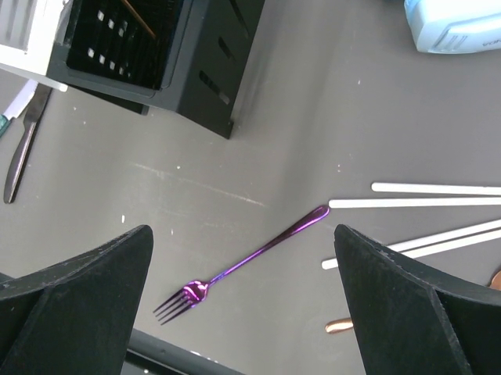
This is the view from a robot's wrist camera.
Operator: For alignment with the green-handled knife near 12,112, is a rightward move of the end effector required? Answer yes or no.
Robot: no
Operator: left/right distance from the fingertips to the dark metallic utensil near 37,105
[meters] A rough figure will do.
Robot: 0.25 m to the left
Operator: How far to go forward till I'm level with the green-handled knife near 12,112 (meters)? A rough figure will do.
Robot: approximately 0.23 m
Operator: Looking at the gripper, is the purple fork near 193,292 off to its left or its right?
Robot: left
Operator: How far is the purple fork near 193,292 beyond where the jaws currently end, along the gripper axis (meters)? A rough figure will do.
Robot: approximately 0.05 m
